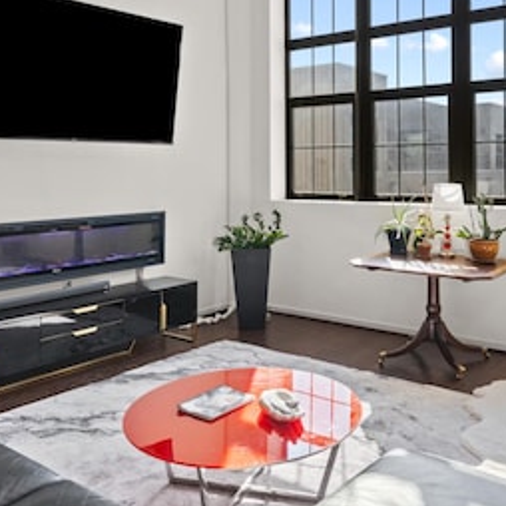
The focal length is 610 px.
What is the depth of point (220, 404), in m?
2.330
